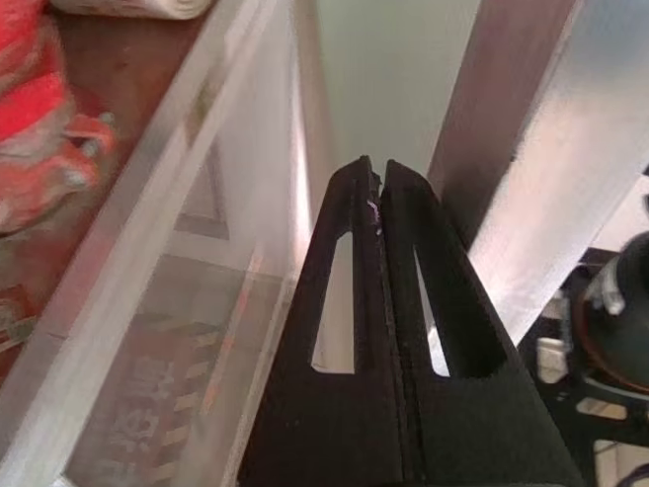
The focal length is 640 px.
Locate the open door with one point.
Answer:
[636, 44]

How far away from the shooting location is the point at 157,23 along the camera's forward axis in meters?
0.513

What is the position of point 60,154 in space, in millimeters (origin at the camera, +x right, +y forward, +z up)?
(-164, 395, 55)

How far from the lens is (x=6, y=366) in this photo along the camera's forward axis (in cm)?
35.7

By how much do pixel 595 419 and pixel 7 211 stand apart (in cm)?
40.7

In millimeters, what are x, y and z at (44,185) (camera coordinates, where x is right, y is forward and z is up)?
(-174, 397, 37)

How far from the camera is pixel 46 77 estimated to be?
13.95 inches

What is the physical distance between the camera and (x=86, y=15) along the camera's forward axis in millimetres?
500

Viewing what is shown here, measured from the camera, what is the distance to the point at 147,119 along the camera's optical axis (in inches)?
17.95

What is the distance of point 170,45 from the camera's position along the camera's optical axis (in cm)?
50.1

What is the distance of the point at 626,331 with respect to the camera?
405mm

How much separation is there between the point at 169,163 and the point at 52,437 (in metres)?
0.187

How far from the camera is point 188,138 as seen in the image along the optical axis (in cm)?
46.2
